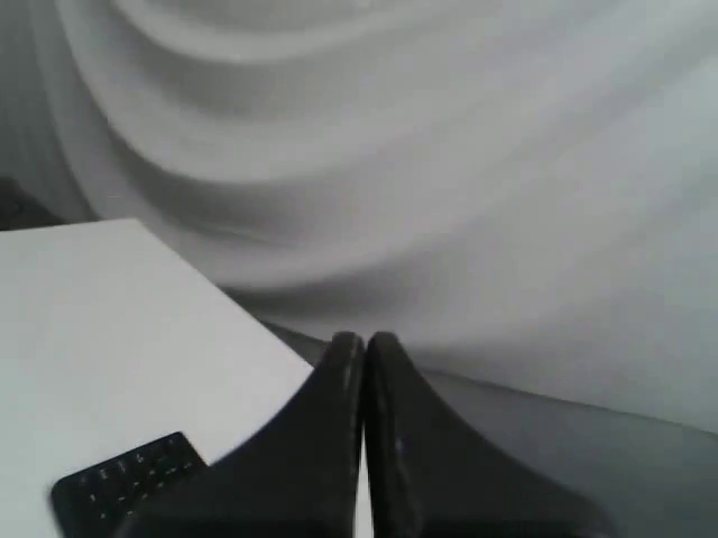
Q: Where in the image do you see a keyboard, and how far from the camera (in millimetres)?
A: (123, 476), 589 millimeters
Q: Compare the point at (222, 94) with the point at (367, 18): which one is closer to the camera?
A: The point at (367, 18).
